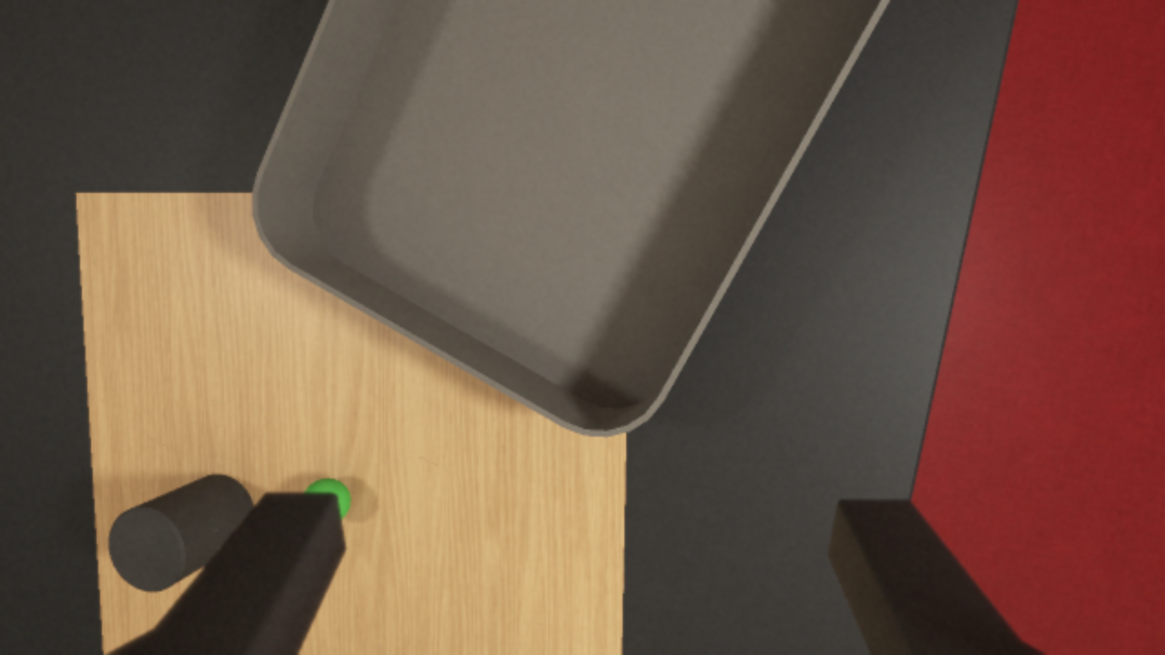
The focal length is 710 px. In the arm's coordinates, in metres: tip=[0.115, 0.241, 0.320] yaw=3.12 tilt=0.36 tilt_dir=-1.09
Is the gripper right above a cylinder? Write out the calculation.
Cylinder: pixel (177, 532)
Where the gripper would land: (682, 329)
Offset right in the picture: about -0.238 m
Offset up in the picture: about -0.102 m
Picture right, in the arm's axes = (cos(yaw), sin(yaw)) = (cos(3.12), sin(3.12)) = (-1.000, 0.022)
Picture up, in the arm's axes = (-sin(yaw), cos(yaw)) = (-0.022, -1.000)
Move = offset right * picture right + offset up * picture up = -0.238 * (-1.000, 0.022) + (-0.102) * (-0.022, -1.000) = (0.240, 0.097) m
Goal = tip + move = (0.115, 0.241) + (0.240, 0.097) = (0.355, 0.338) m
Distance to move = sqrt(0.240^2 + 0.097^2) = 0.259 m
Lined up (within 0.02 m)? 0.259 >= 0.02, so no
